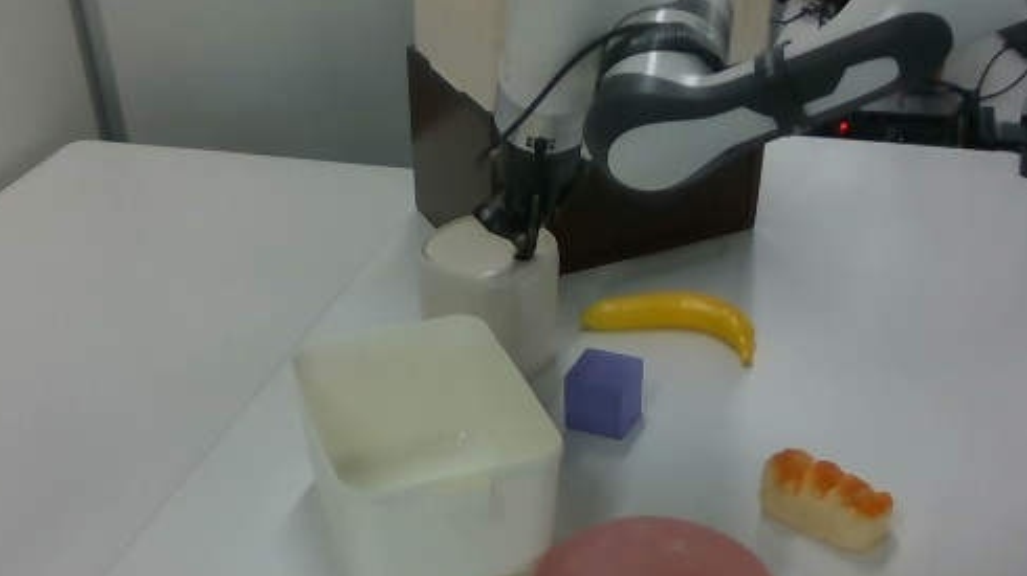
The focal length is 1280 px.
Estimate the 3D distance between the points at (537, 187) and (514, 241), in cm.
12.0
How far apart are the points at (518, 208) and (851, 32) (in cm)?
37.7
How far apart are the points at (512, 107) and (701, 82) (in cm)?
18.5
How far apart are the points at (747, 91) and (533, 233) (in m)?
0.365
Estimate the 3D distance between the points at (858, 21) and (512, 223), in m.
0.412
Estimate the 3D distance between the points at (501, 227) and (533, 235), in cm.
6.9
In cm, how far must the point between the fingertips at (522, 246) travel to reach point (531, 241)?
1.6
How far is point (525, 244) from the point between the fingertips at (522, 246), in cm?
2.0
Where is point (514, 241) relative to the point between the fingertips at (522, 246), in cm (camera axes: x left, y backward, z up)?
1.0, 2.0, 0.1
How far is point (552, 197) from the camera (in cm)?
119.7
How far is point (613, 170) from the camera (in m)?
0.970
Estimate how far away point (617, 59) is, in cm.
96.7
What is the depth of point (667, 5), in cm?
96.6
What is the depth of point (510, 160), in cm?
112.4
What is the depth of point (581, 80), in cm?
102.6
